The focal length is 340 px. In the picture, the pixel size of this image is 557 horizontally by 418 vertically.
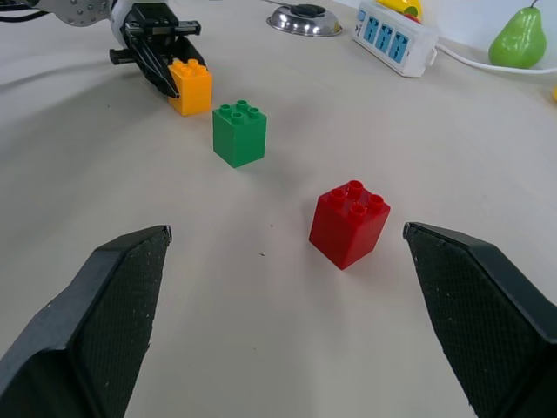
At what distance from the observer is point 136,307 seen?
0.08 meters

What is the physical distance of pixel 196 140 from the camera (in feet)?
1.01

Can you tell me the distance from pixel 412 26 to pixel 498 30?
0.888ft

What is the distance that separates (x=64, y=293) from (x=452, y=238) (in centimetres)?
8.4

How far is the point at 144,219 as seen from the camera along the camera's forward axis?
0.23 m

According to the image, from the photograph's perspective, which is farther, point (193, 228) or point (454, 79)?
point (454, 79)

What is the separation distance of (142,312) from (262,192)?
186mm

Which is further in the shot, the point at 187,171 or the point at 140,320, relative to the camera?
the point at 187,171

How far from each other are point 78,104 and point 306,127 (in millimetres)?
226

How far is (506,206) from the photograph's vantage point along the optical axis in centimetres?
27.3

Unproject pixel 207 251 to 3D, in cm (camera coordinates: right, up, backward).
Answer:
(-4.1, -2.7, -21.3)

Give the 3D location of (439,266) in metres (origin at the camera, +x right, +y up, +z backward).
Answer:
(0.041, -0.015, -0.084)

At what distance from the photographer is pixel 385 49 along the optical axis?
0.50m

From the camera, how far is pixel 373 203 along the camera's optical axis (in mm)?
199

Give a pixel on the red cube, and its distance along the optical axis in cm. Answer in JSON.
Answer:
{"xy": [348, 223], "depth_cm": 19.4}

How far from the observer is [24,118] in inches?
12.12

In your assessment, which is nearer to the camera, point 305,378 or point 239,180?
point 305,378

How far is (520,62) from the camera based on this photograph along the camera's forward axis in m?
0.53
